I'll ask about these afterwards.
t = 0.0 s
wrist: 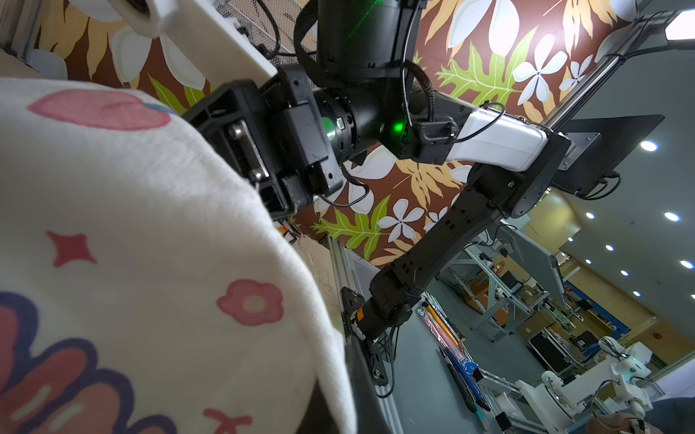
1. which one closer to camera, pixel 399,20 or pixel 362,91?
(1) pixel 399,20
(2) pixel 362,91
1
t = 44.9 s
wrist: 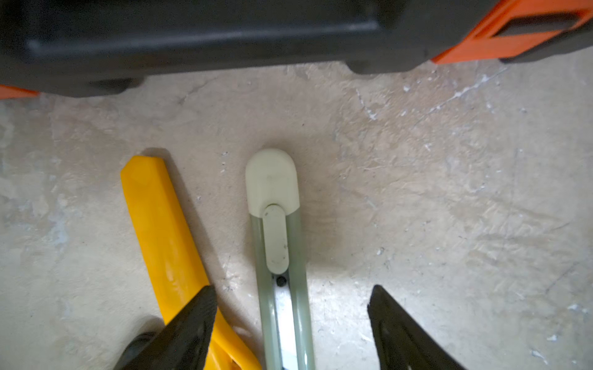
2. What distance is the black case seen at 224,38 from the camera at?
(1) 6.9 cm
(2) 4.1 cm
1
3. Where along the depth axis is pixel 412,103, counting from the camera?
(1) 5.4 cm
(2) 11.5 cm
2
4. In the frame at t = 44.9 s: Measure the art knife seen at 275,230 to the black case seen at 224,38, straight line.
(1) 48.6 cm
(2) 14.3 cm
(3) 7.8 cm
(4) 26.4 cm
3
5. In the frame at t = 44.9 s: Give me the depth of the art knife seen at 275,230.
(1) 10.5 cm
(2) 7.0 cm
1
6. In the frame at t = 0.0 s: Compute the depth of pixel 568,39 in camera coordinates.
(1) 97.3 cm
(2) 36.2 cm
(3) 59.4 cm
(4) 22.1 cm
3
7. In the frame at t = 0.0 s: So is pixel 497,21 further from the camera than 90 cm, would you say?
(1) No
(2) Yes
1
